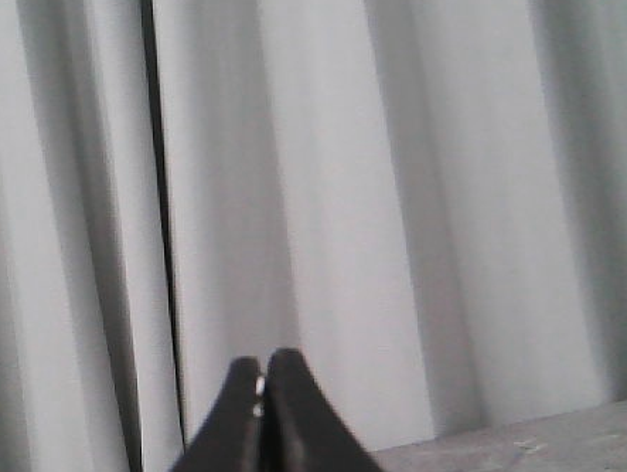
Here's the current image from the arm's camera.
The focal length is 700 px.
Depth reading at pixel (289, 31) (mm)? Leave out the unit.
699

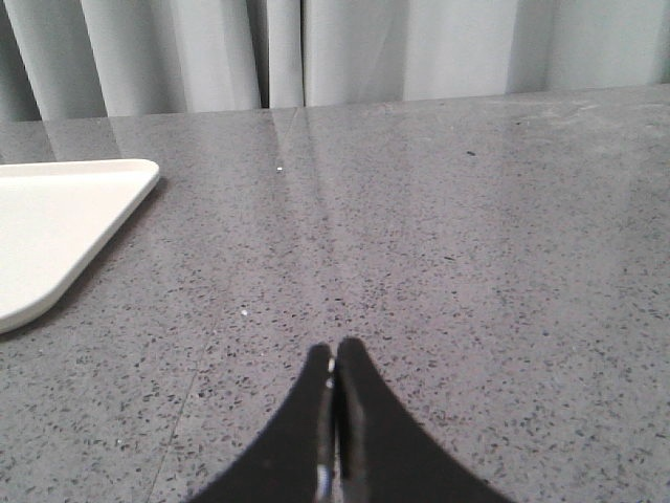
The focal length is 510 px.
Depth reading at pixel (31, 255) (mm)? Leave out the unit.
323

